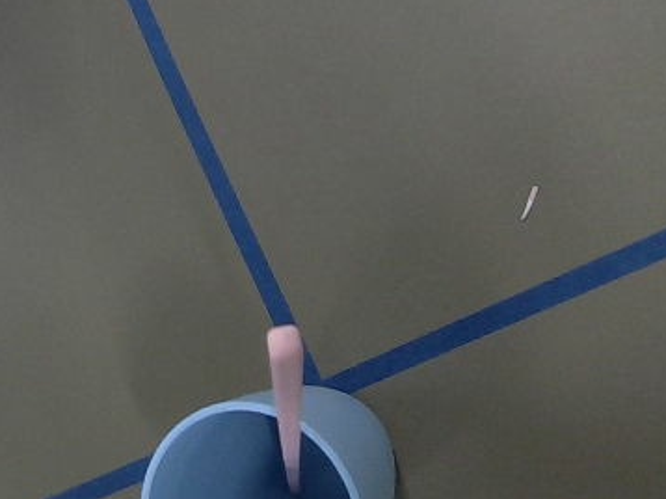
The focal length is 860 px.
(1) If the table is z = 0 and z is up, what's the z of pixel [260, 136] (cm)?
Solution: 0.0
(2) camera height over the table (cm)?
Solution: 37.7
